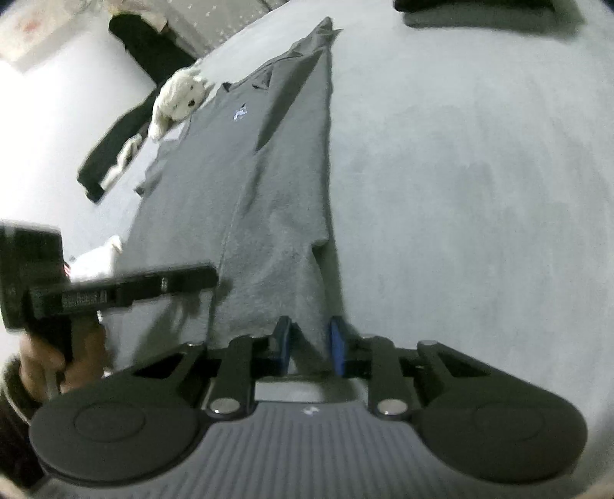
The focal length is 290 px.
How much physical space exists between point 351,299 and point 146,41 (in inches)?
104.45

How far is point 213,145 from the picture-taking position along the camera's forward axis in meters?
0.371

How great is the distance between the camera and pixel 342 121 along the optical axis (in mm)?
241

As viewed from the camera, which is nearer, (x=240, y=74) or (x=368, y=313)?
(x=368, y=313)

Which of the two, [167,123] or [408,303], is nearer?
[408,303]

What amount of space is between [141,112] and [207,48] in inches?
62.65

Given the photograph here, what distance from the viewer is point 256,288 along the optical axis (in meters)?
0.176

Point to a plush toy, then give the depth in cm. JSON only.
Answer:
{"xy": [178, 100], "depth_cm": 57.8}

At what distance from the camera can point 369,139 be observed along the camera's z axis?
8.32 inches

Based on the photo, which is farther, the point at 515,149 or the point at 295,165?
the point at 295,165

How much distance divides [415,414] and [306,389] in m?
0.091

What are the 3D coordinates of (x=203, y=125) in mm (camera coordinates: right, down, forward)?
(-197, -238, 458)

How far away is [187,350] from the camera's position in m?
0.080

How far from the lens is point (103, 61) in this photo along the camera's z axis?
1.424 metres

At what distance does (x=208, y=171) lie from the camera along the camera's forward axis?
33.4 cm

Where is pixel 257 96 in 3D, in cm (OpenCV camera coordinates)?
(-7.8, -23.7, 37.3)

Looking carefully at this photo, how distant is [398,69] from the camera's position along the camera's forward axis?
0.777 feet
